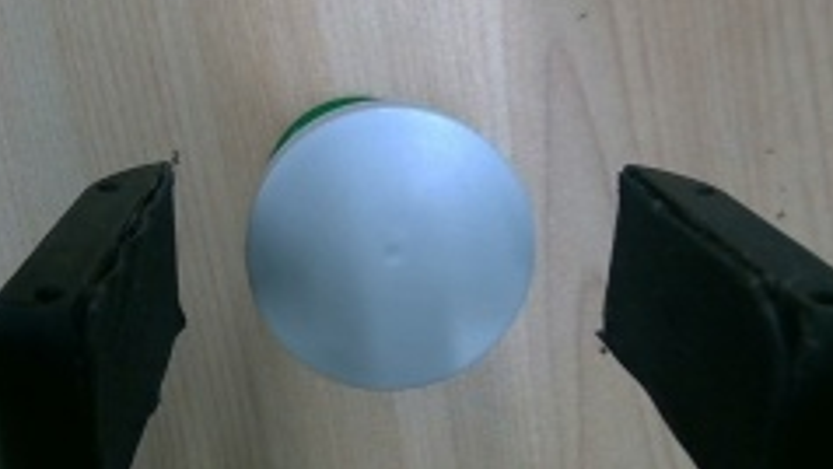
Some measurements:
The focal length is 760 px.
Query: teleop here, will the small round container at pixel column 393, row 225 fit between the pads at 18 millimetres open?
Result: no
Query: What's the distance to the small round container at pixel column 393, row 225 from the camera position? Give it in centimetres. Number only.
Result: 10.3
